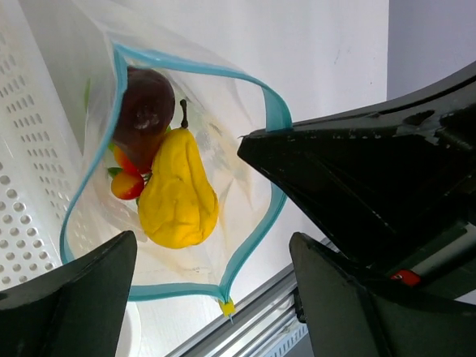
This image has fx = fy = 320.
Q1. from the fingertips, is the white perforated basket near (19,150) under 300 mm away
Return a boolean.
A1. True

